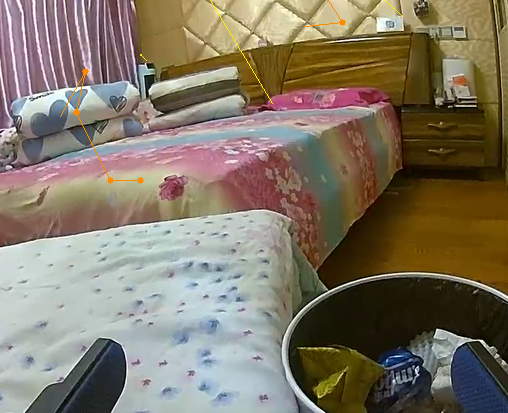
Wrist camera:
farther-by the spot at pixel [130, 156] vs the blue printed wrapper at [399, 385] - 945 mm
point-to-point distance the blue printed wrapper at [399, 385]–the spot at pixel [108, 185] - 843 mm
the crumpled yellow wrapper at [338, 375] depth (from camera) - 250 mm
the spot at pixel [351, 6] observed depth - 2430 mm
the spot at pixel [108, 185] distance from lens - 933 mm
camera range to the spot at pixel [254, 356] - 241 mm
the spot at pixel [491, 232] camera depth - 1399 mm
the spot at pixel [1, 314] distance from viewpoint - 341 mm
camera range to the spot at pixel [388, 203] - 1885 mm
